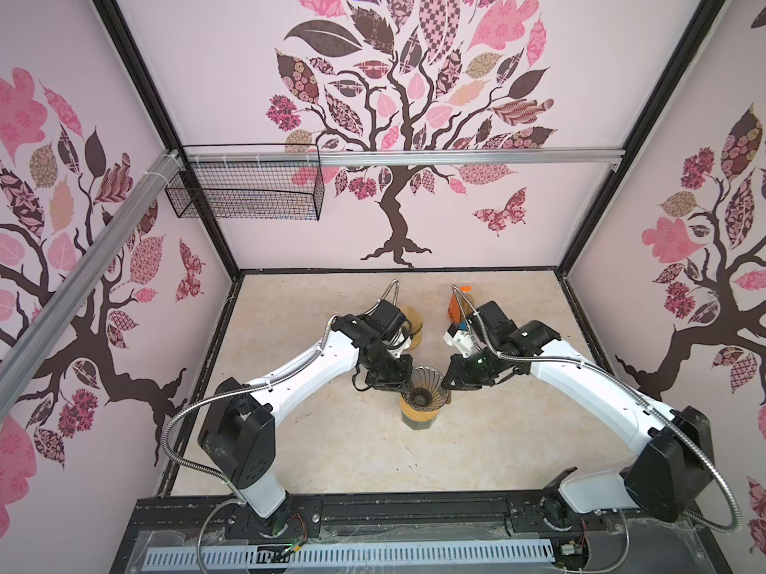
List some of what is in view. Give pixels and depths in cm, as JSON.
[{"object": "grey glass server with knob", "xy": [417, 424], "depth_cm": 85.9}, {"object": "brown paper filter stack holder", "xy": [458, 310], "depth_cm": 101.3}, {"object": "black base rail frame", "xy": [517, 521], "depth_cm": 74.6}]
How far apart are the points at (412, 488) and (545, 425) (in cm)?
37.8
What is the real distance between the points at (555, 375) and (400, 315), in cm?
28.9
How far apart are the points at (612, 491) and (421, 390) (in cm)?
39.9
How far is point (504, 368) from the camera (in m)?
0.656
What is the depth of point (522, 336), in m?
0.575
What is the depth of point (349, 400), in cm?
93.1
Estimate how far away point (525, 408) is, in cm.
91.5
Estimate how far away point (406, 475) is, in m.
0.814
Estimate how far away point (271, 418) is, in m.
0.433
